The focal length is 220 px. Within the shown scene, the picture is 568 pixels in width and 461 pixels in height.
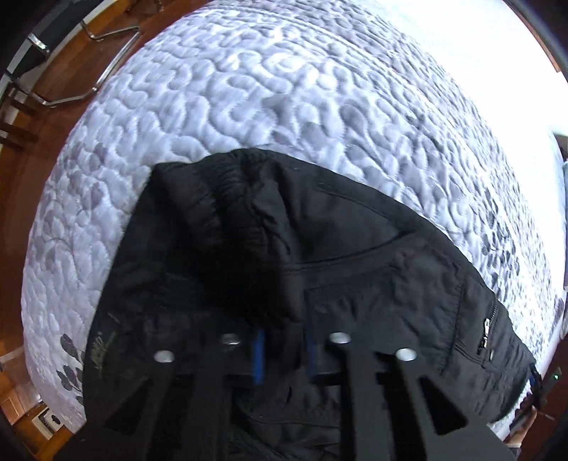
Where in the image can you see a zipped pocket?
(486, 330)

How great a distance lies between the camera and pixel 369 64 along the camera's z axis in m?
0.167

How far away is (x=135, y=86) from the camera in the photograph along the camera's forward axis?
0.126 meters

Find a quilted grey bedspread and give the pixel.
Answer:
(270, 91)

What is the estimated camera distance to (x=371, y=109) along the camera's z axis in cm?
16.3
